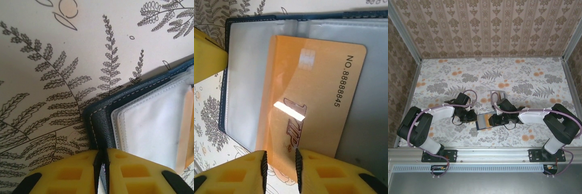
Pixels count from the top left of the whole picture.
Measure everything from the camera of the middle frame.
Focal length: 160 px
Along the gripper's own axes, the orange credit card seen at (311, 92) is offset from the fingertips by 1.7 centimetres to the right, 3.4 centimetres up and 1.6 centimetres forward.
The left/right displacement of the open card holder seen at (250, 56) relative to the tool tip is 2.4 centimetres to the left.
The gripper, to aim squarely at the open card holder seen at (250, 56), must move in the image up.
